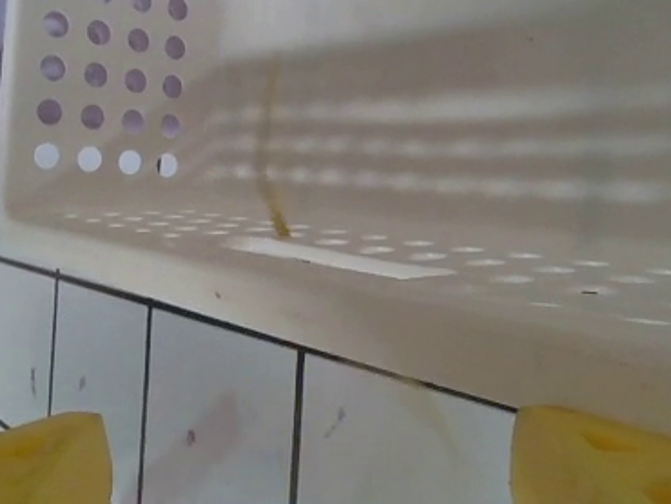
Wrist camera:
Input: If the white basket @ (523, 6) swapped spots with whatever lies at the centre of the frame, would the centre item head left or right?
Output: right
Input: Which image half, right or left, should the arm drop a lid in so it is on the other side from the part of the white basket @ (523, 6)?
Output: left
